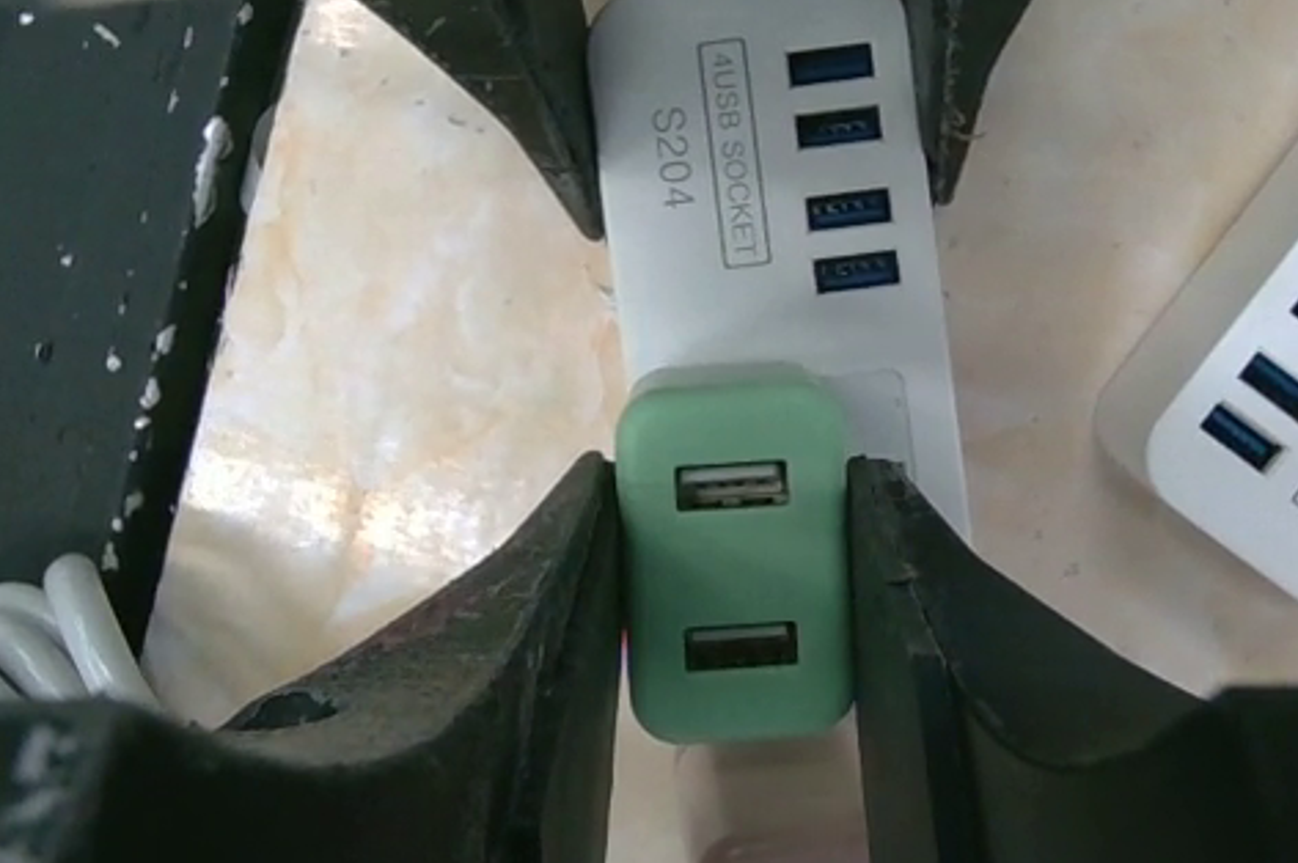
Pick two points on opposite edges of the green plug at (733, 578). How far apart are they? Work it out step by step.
True size ≈ 4.0 cm
Opposite edges: (731, 375), (736, 741)
Apparent size = √((736 − 731)² + (741 − 375)²) = 366 px
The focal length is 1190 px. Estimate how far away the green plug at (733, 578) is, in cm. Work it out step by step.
Depth = focal length × true size / apparent size = 1190 × 4.0 / 366 = 13.0 cm
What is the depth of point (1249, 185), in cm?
20.8
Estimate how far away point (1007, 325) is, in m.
0.209
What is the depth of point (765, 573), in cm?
13.1
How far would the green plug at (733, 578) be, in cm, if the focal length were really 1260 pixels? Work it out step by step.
Depth = focal length × true size / apparent size = 1260 × 4.0 / 366 = 13.8 cm
